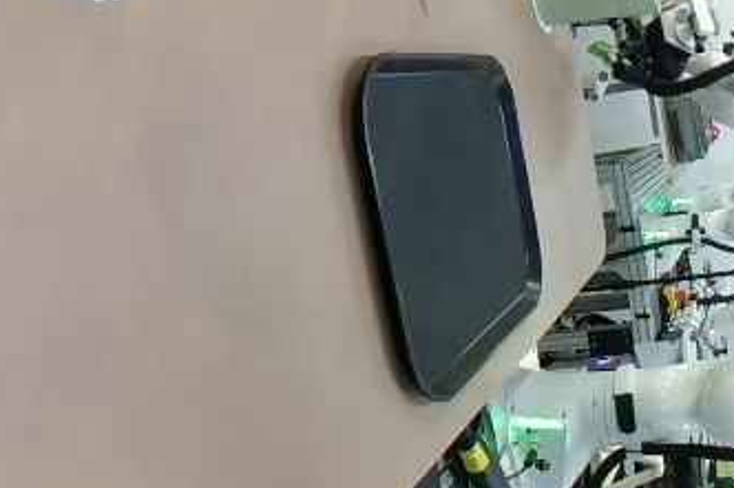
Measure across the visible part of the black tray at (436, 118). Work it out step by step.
Physical span ≈ 28.1 cm
Edge pixels: (424, 56), (479, 367)
Apparent span = sqrt((479 - 424)^2 + (367 - 56)^2) = 316 px
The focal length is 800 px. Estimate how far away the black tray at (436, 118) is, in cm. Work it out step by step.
Depth = focal length * physical span / apparent span = 800 * 28.1 / 316 = 71.1 cm
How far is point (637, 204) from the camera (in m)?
2.732
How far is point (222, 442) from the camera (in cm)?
37.5
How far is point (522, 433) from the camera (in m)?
1.059
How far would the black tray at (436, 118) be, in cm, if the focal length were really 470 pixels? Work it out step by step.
Depth = focal length * physical span / apparent span = 470 * 28.1 / 316 = 41.8 cm
